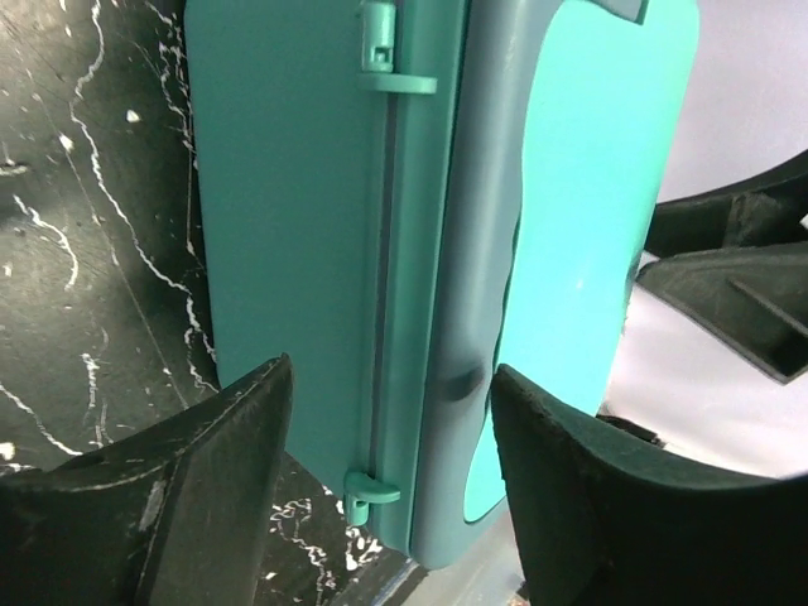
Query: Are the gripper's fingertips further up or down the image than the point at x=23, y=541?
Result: up
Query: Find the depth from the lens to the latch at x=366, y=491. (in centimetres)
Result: about 16.8 cm
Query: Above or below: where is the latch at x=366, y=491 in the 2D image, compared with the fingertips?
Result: below
